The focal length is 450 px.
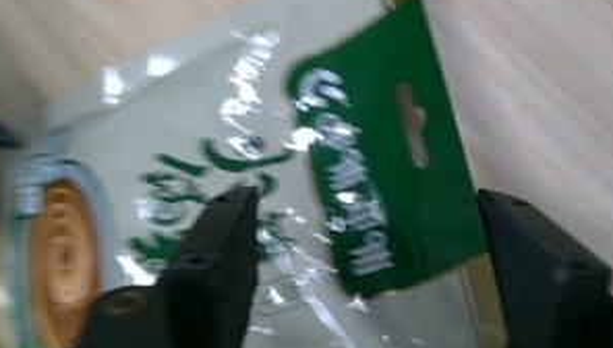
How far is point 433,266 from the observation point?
4.78 inches

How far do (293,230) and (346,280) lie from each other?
2.2cm

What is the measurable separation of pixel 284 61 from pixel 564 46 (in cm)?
8.4

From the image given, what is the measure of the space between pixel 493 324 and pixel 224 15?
13.2 cm

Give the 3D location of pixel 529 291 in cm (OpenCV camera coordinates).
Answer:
(3.9, 2.0, 7.6)

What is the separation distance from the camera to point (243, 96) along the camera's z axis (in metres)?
0.153

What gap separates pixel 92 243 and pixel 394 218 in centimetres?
9.6

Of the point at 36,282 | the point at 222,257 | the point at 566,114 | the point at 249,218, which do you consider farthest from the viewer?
the point at 36,282

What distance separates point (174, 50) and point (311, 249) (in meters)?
0.090

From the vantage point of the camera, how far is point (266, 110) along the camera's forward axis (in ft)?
0.487

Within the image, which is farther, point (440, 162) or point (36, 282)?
point (36, 282)

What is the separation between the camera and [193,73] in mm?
162

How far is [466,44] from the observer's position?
13.3 centimetres

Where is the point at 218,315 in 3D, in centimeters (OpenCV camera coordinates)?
(-1.4, 2.2, 7.0)

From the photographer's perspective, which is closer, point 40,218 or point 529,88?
point 529,88

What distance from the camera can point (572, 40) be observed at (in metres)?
0.123

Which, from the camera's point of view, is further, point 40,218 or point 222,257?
point 40,218

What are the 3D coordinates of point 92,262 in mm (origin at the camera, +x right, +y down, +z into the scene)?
(-68, 28, 144)

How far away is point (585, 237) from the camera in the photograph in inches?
4.49

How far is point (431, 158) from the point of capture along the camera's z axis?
0.125 meters

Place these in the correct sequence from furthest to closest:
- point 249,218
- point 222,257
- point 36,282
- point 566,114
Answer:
1. point 36,282
2. point 566,114
3. point 249,218
4. point 222,257

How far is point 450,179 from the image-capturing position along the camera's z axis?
121 millimetres
